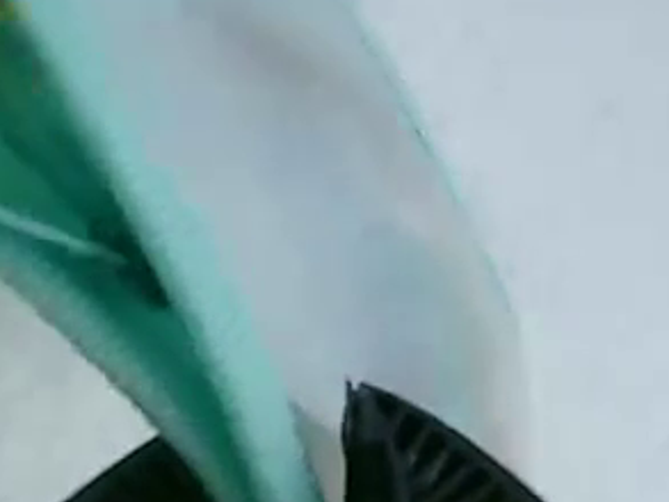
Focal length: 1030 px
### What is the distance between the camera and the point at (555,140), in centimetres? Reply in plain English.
Relative to the camera, the point at (555,140) sits at a depth of 34.2 cm.

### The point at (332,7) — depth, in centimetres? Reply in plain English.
In this image, the depth of the point at (332,7) is roughly 30.6 cm.

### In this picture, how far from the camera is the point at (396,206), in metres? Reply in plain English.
The point at (396,206) is at a depth of 0.288 m.

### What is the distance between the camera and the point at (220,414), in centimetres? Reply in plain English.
From the viewpoint of this photo, the point at (220,414) is 12.1 cm away.

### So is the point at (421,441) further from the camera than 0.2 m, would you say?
no

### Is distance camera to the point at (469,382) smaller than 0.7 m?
yes

